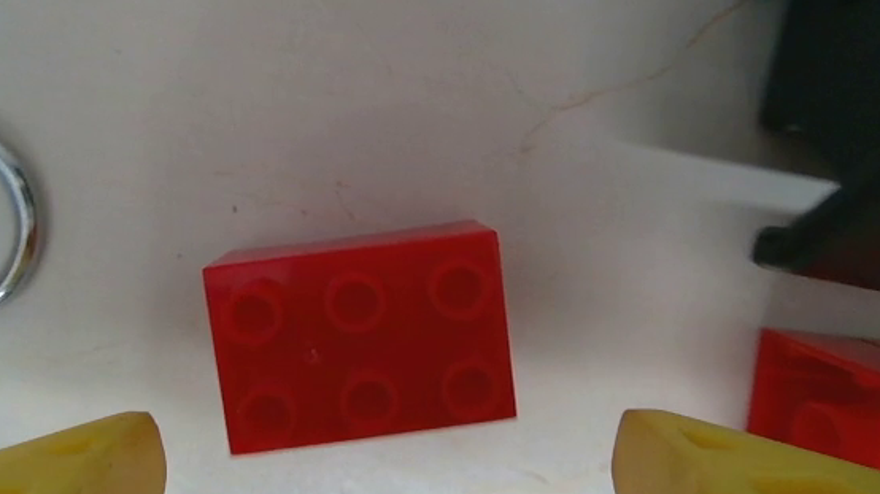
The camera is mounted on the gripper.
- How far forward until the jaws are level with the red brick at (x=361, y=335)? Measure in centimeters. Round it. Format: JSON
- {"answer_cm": 1}
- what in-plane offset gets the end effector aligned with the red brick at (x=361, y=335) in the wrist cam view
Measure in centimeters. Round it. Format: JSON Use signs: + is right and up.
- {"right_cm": 0, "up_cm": 1}
